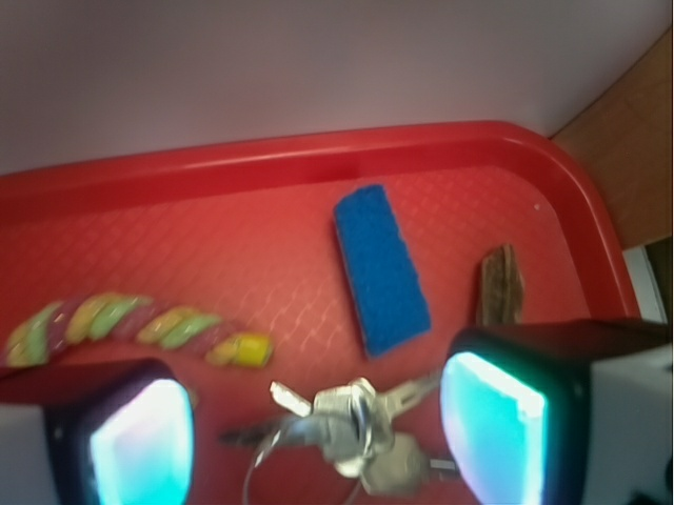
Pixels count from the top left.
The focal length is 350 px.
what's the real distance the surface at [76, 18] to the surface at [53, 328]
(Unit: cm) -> About 11.1 cm, straight-line.
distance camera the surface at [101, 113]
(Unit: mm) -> 131 mm from the camera.
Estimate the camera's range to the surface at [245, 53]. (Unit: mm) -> 120 mm or so.
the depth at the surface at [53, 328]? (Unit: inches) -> It's roughly 5.1 in from the lens.
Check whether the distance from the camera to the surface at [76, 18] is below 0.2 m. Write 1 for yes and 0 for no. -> 1
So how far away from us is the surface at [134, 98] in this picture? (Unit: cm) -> I'd estimate 12.8 cm.
